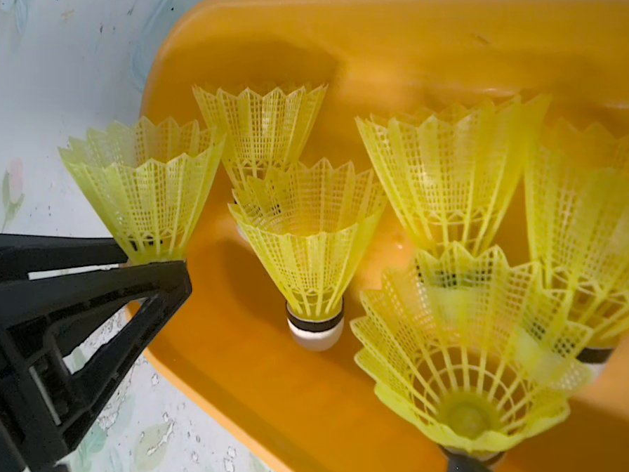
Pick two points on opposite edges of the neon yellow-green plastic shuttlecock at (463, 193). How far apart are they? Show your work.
Physical span ≈ 4.8 cm
Edges: (452, 106), (472, 252)
Apparent span = sqrt((472 - 452)^2 + (252 - 106)^2) = 147 px
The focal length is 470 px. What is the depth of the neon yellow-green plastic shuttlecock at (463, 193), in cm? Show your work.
Distance from the camera = focal length * physical span / apparent span = 470 * 4.8 / 147 = 15.3 cm
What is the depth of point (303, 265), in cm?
19.1
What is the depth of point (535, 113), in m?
0.151
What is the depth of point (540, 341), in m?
0.148
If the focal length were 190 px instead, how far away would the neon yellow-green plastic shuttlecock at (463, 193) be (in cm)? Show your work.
Distance from the camera = focal length * physical span / apparent span = 190 * 4.8 / 147 = 6.2 cm
